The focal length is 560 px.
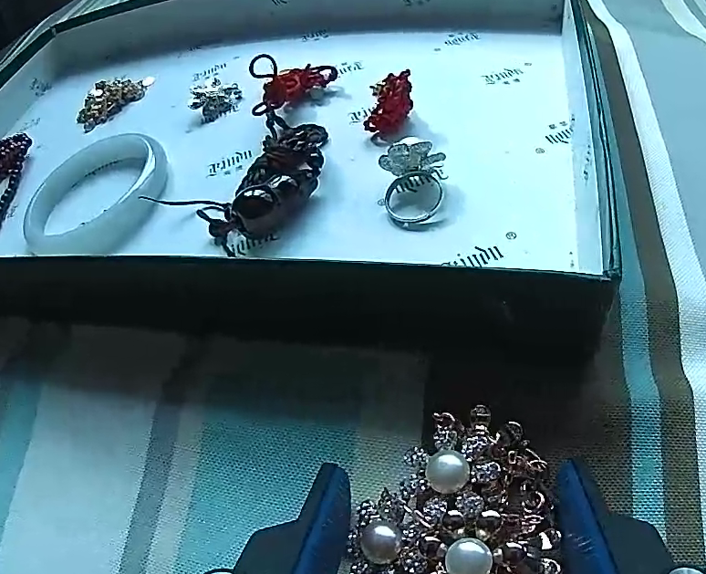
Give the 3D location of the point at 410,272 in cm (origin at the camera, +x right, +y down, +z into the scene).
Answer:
(1.2, -0.3, 11.8)

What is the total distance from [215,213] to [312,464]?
0.339 feet

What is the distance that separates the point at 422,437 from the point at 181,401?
69 millimetres

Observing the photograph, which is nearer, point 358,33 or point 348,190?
point 348,190

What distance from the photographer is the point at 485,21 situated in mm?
260

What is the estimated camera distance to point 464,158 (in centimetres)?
19.1

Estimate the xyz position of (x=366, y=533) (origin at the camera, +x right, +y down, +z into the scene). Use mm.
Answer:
(2, 53, 113)

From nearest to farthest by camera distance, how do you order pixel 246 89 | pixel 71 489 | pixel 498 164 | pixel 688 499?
pixel 688 499 → pixel 71 489 → pixel 498 164 → pixel 246 89

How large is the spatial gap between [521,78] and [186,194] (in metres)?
0.146

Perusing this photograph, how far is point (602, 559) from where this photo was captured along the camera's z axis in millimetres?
73

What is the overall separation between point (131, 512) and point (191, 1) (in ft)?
0.916

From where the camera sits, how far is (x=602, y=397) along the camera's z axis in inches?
4.97

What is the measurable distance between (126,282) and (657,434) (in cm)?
14.4

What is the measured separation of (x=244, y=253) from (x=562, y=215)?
10.2 cm

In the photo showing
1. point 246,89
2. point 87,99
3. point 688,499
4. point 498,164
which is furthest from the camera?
point 87,99

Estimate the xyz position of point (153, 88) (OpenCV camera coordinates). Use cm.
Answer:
(-11.1, -10.7, 27.8)

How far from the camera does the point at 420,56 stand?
245 millimetres

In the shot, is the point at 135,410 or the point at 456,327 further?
the point at 135,410

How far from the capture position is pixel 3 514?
139 mm

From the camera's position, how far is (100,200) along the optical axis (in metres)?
0.220

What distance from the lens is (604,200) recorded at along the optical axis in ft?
0.415

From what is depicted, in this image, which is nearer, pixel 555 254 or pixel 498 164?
pixel 555 254

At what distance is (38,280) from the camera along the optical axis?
0.518 ft
